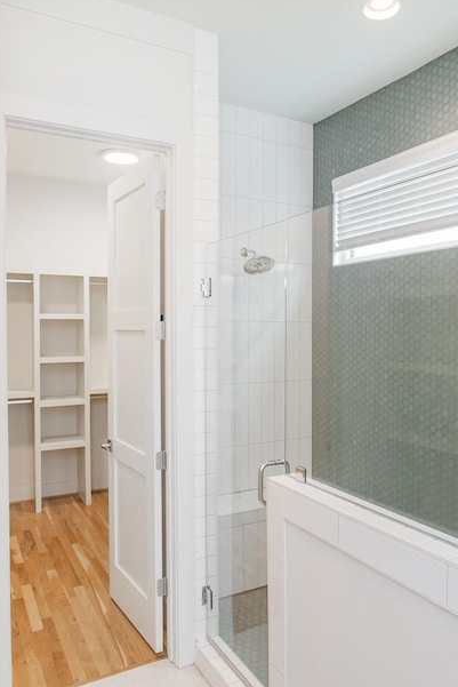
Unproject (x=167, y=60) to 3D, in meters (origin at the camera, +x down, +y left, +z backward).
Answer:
(-1.17, 0.25, -2.19)

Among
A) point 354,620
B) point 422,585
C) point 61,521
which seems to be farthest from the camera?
point 61,521

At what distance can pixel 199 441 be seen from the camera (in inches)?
90.4

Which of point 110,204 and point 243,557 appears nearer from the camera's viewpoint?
point 243,557

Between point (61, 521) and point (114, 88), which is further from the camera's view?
point (61, 521)

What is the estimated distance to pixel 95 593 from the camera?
2974mm

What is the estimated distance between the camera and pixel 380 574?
3.95 ft

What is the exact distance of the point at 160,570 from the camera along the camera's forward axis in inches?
92.9

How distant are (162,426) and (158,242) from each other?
0.79 meters

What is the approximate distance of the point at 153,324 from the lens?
2.33m

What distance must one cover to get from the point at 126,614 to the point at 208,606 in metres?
0.60

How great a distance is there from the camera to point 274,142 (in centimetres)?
314

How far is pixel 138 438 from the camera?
2499mm

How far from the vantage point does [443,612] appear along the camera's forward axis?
1044 mm

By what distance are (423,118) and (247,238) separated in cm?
112

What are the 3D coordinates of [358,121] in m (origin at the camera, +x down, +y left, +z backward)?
(-1.22, -0.71, -2.86)

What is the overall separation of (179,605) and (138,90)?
6.85 ft

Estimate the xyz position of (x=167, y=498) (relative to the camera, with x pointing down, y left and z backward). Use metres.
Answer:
(0.65, 0.25, -2.32)

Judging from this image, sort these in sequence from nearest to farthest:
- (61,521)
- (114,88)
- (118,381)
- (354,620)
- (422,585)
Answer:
(422,585), (354,620), (114,88), (118,381), (61,521)

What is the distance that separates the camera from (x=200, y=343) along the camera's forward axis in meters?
2.29

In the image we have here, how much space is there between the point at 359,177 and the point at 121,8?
1387mm

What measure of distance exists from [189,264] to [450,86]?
4.60 ft

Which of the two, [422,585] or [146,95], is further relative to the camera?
[146,95]
